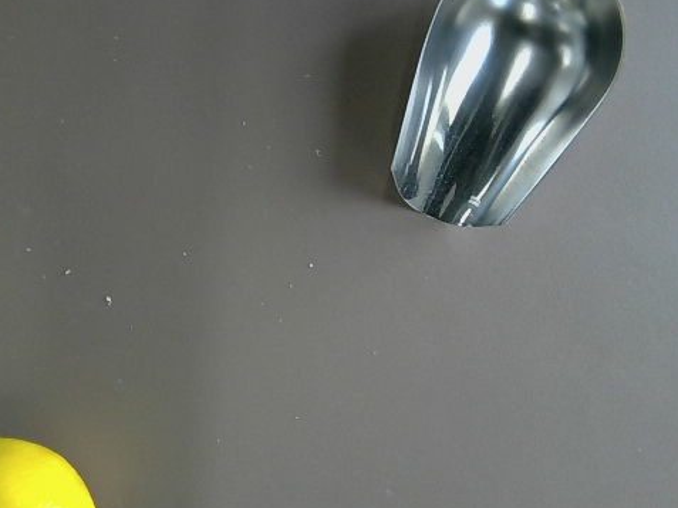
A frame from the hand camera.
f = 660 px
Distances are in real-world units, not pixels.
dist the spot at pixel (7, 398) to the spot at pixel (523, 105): 32 centimeters.
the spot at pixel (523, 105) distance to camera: 35 centimeters.
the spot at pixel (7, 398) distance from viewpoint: 37 centimeters.
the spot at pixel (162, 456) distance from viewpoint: 37 centimeters.
